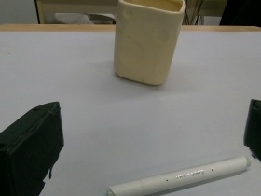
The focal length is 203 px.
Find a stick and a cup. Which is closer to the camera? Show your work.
Stick: at (179, 177), depth ≈ 18.2 cm
Cup: at (147, 35), depth ≈ 25.2 cm
Compare the depths: 18.2 < 25.2
Closer: stick
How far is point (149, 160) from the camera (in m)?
0.207
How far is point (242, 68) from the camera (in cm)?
39.4
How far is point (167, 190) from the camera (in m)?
0.184
